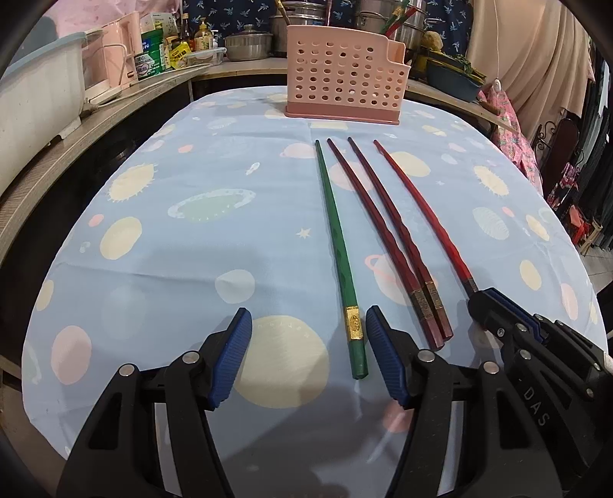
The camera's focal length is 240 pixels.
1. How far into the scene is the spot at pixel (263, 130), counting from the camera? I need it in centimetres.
27.1
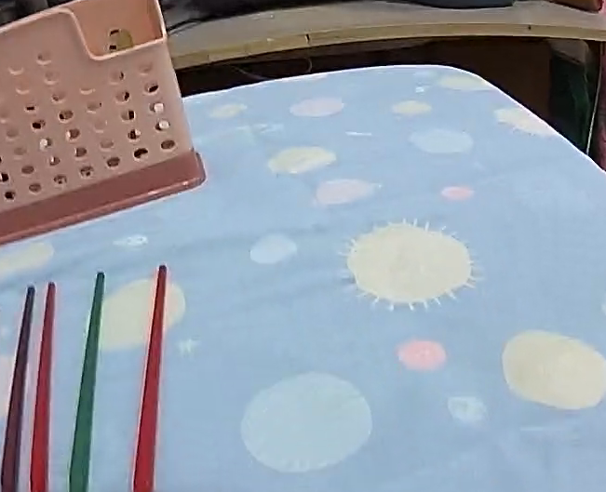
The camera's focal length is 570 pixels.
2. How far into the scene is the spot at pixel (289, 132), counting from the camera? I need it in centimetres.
45.2
